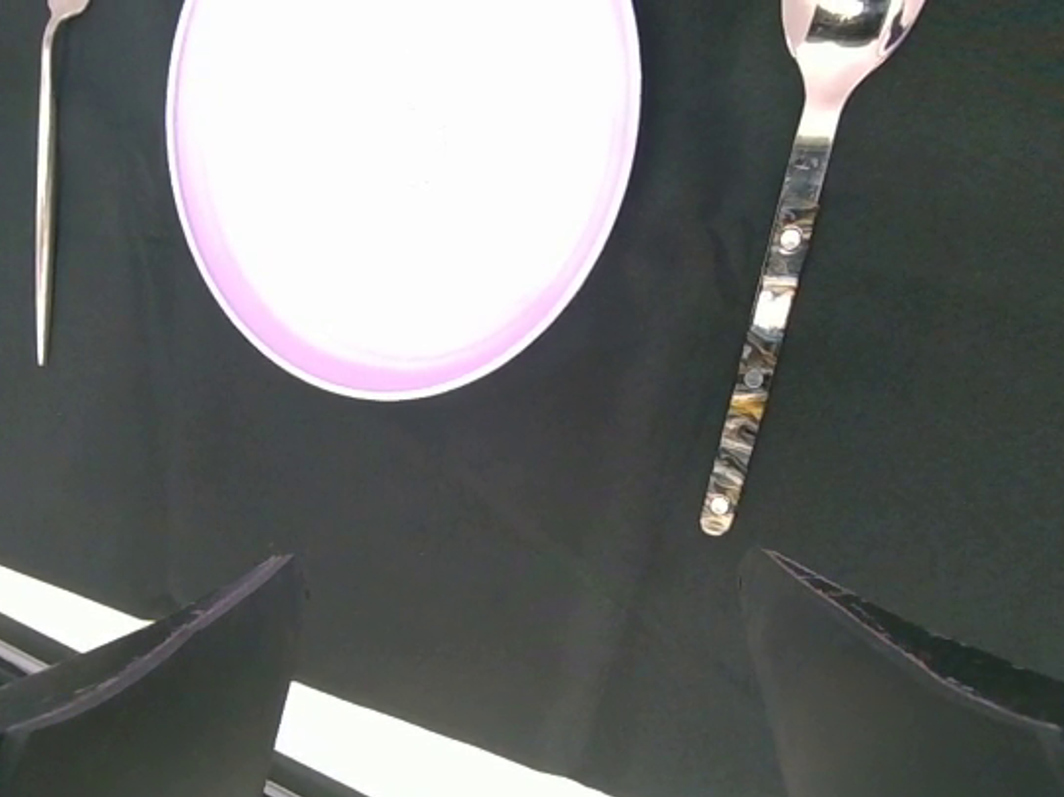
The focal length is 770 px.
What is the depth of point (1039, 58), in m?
0.227
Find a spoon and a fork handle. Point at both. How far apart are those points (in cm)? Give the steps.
Spoon: pixel (842, 40), depth: about 24.6 cm
Fork handle: pixel (811, 148), depth: about 25.6 cm
Difference in the image plane: about 3.2 cm
Depth difference = 25.6 - 24.6 = 1.0 cm
Straight-line distance = sqrt(difference in the image plane^2 + depth difference^2) = sqrt(3.2^2 + 1.0^2) = 3.4 cm
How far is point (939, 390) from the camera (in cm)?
25.3
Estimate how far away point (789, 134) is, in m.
0.258
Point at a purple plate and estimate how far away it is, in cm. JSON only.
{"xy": [400, 172], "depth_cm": 31.2}
